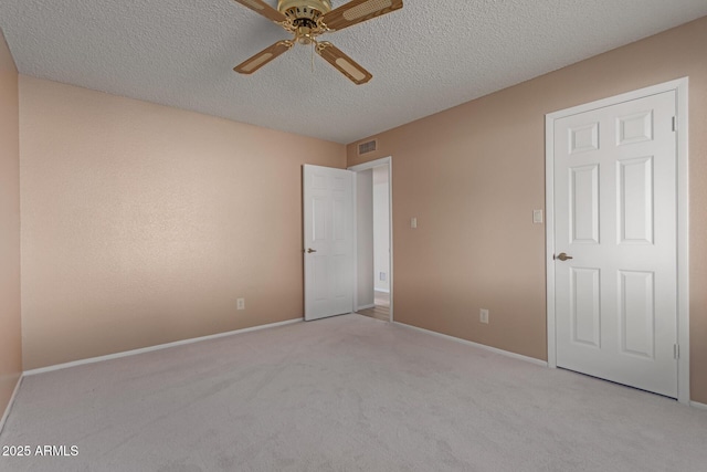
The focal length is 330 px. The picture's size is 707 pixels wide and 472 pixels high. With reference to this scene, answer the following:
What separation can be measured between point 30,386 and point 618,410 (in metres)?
4.12

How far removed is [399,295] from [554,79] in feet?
8.98

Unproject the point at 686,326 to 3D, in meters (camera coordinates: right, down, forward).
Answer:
(2.17, 0.59, 2.18)

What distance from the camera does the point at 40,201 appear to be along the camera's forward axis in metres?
2.79

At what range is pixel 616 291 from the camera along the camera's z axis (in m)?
2.49

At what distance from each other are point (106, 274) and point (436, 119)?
12.1ft

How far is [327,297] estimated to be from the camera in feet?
15.3

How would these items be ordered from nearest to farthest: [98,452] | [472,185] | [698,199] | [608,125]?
[98,452]
[698,199]
[608,125]
[472,185]

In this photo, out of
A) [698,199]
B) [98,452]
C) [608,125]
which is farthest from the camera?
[608,125]

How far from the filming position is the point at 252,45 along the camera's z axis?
2.38m

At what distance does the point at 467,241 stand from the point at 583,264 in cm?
105

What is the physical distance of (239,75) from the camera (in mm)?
2807

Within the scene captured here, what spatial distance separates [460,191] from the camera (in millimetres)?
3523

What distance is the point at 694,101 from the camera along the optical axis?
214 cm

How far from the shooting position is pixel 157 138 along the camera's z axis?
133 inches

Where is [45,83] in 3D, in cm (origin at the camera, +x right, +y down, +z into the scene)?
(-259, -129, 282)

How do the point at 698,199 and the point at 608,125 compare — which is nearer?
the point at 698,199

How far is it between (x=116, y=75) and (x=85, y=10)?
87cm

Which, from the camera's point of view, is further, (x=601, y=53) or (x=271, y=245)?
(x=271, y=245)

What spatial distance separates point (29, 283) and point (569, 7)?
4407 millimetres

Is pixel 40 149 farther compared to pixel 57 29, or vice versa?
pixel 40 149

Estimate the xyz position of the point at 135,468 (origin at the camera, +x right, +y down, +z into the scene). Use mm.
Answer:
(-1056, 1122, 1617)

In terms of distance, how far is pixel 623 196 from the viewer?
2.44m
